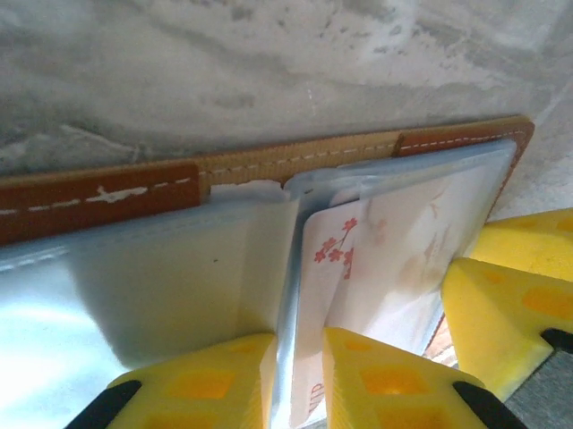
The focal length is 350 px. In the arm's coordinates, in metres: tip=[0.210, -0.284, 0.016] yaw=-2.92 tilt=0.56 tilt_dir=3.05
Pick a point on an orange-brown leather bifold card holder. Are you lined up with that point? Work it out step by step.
Orange-brown leather bifold card holder: at (47, 205)
Going straight down, the gripper lands at: (295, 346)
Error right in the picture ≈ -0.038 m
Error up in the picture ≈ 0.058 m
Picture right, in the arm's axes = (cos(yaw), sin(yaw)) = (cos(-2.92), sin(-2.92)) = (-0.976, -0.220)
Picture up, in the arm's axes = (-sin(yaw), cos(yaw)) = (0.220, -0.976)
Move = error right × picture right + error up × picture up = -0.038 × (-0.976, -0.220) + 0.058 × (0.220, -0.976) = (0.050, -0.048) m
Goal = tip + move = (0.210, -0.284) + (0.050, -0.048) = (0.260, -0.332) m
Length of the move = √(0.050² + (-0.048)²) = 0.069 m
Lined up (within 0.02 m)? 0.069 ≥ 0.02, so no
